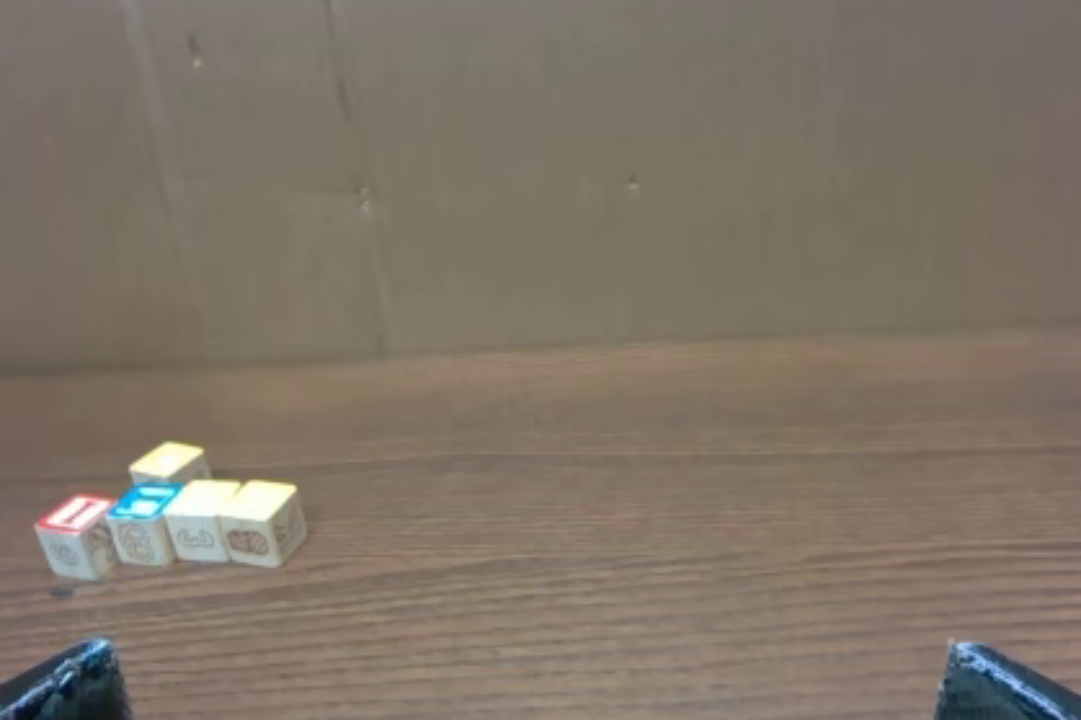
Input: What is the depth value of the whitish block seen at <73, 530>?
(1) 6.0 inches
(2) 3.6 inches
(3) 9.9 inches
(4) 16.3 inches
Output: 4
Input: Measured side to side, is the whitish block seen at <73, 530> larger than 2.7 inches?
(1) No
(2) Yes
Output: 1
